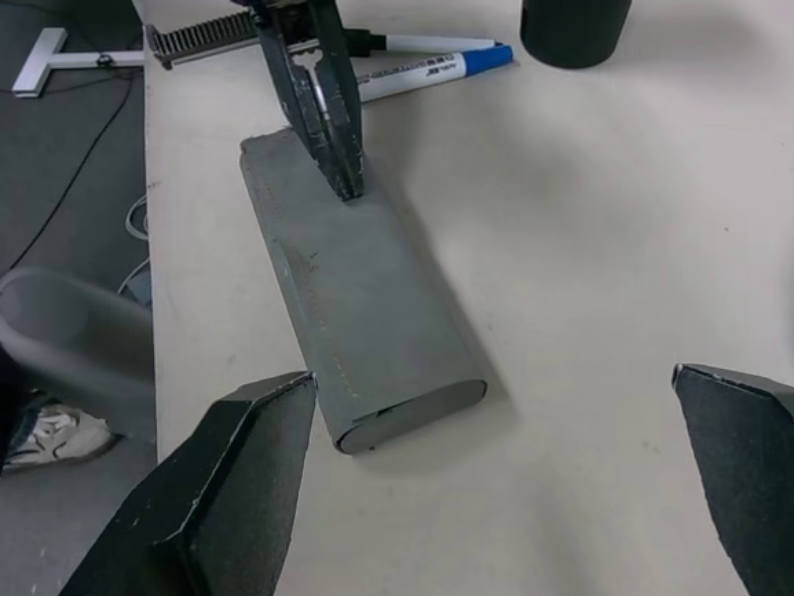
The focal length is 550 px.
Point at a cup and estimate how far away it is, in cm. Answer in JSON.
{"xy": [577, 28], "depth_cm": 27.7}
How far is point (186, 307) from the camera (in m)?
0.214
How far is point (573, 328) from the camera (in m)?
0.217
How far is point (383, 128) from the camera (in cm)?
26.9
